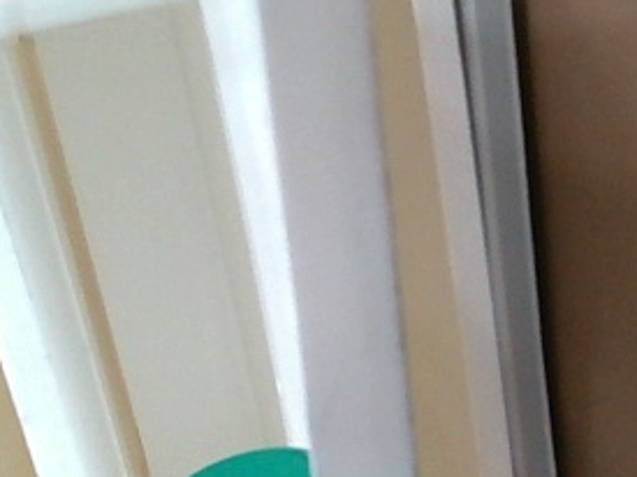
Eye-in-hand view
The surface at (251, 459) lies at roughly 19.5 centimetres from the camera.
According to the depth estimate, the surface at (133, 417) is 31.2 centimetres from the camera.
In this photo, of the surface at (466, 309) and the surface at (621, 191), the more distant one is the surface at (466, 309).
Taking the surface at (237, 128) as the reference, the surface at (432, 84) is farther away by 17.5 centimetres.
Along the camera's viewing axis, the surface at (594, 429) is 27.0 centimetres out.
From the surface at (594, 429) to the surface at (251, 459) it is 12.6 centimetres.
